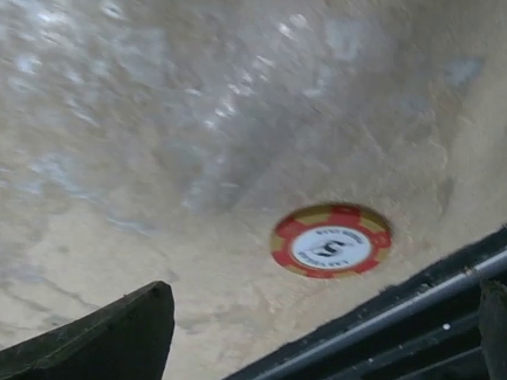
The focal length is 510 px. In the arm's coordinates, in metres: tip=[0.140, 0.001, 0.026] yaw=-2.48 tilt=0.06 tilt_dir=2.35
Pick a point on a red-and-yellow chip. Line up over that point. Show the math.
Red-and-yellow chip: at (330, 239)
Spot straight below the gripper: (324, 234)
Offset right in the picture ≈ 0.002 m
Offset up in the picture ≈ -0.004 m
Picture right, in the arm's axes = (cos(yaw), sin(yaw)) = (cos(-2.48), sin(-2.48)) = (-0.789, -0.614)
Picture up, in the arm's axes = (-sin(yaw), cos(yaw)) = (0.614, -0.789)
Move = offset right × picture right + offset up × picture up = 0.002 × (-0.789, -0.614) + (-0.004) × (0.614, -0.789) = (-0.004, 0.002) m
Goal = tip + move = (0.140, 0.001) + (-0.004, 0.002) = (0.136, 0.003) m
Length of the move = √((-0.004)² + 0.002²) = 0.004 m
Lined up before moving (within 0.02 m)? 0.004 < 0.02, so yes
